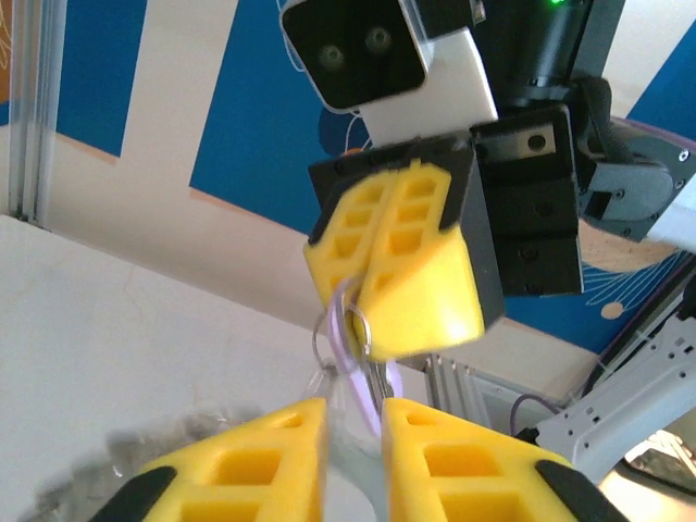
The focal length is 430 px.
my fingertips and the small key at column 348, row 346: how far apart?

2.0 cm.

